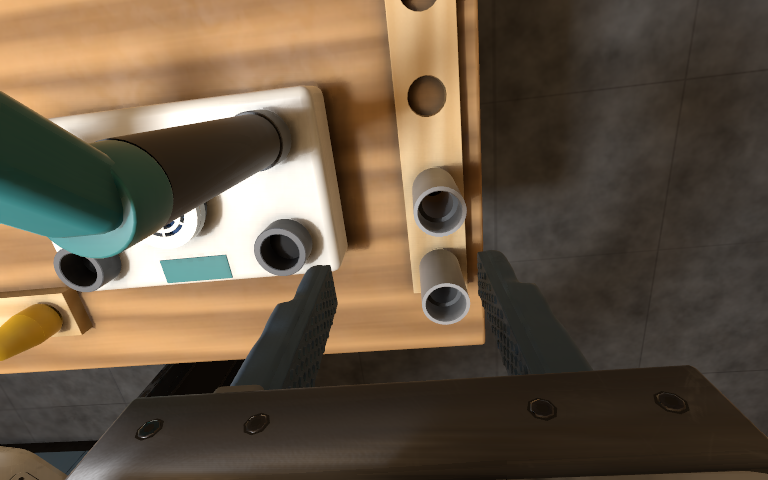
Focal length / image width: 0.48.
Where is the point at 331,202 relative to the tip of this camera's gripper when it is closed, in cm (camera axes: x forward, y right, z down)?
(14.5, -5.1, -4.7)

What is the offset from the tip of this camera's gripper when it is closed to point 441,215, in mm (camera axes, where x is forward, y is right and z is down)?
(132, 36, -35)

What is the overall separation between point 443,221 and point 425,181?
0.110 ft

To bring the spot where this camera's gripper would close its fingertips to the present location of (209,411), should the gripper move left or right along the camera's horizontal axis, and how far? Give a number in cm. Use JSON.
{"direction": "left", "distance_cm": 4.3}

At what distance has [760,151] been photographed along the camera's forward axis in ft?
3.510

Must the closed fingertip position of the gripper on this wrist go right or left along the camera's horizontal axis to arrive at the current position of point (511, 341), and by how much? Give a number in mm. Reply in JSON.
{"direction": "right", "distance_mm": 27}

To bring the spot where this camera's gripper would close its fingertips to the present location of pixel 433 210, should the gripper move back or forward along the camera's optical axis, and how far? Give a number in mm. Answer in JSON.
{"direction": "forward", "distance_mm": 146}

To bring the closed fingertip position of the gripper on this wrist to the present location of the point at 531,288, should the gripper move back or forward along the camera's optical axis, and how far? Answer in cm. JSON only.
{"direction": "back", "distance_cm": 3.9}

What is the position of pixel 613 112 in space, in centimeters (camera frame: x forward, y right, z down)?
(105.3, 63.6, -35.3)

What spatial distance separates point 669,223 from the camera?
3.808 ft

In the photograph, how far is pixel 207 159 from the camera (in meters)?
0.168

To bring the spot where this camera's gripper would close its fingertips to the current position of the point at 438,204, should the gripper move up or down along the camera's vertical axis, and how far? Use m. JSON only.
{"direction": "up", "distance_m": 0.047}

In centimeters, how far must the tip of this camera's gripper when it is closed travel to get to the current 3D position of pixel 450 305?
16.6

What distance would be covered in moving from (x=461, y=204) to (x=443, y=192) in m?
0.078

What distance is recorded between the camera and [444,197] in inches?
12.87

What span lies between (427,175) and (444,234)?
54mm

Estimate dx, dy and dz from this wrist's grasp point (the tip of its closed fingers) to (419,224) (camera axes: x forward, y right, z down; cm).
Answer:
(10.8, 1.6, -2.8)

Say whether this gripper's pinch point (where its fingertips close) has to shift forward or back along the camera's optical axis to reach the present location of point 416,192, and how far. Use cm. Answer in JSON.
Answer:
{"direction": "forward", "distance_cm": 11.9}

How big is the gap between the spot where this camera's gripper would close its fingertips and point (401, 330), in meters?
0.256

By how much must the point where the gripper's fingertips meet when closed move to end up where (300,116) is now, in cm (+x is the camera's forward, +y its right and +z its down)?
(11.4, -7.0, -10.6)
